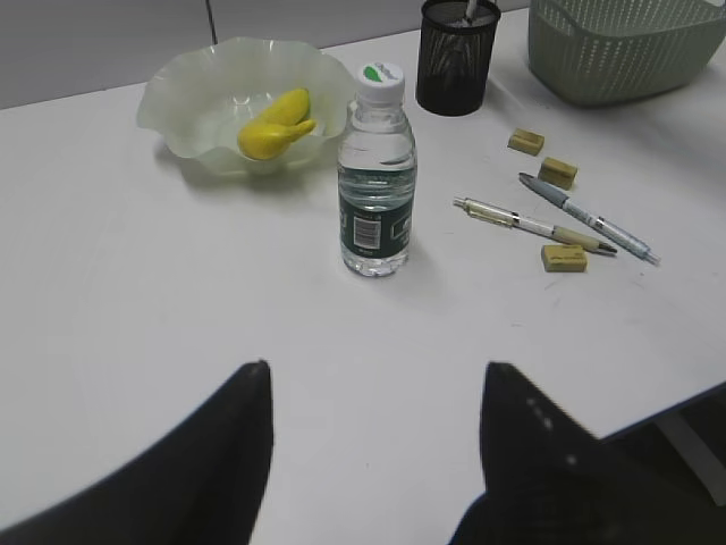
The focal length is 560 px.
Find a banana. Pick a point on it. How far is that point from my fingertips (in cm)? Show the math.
Where the fingertips would meet: pixel (376, 416), depth ≈ 12.0 cm
Banana: pixel (263, 141), depth ≈ 47.5 cm
Forward = object depth - fingertip depth = 47.5 - 12.0 = 35.5 cm
Right of the fingertips ≈ -8.8 cm
Down from the fingertips ≈ -12.9 cm
Straight-line distance = √(forward² + right² + down²) = √(35.5² + (-8.8)² + (-12.9)²) = 38.8 cm
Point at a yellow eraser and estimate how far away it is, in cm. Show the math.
Location: (558, 258)
Opposite edges: (542, 258), (587, 258)
Apparent span = 587 - 542 = 45 px
Real span ≈ 3.6 cm
Depth = focal length × real span / apparent span = 560 × 3.6 / 45 = 44.8 cm
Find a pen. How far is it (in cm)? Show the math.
Location: (480, 210)
Opposite edges: (454, 203), (617, 250)
Apparent span = √((617 - 454)² + (250 - 203)²) = 170 px
Real span ≈ 14.6 cm
Depth = focal length × real span / apparent span = 560 × 14.6 / 170 = 48.1 cm
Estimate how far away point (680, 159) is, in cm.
57.3
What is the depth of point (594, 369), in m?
0.408
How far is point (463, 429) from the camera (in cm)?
37.6
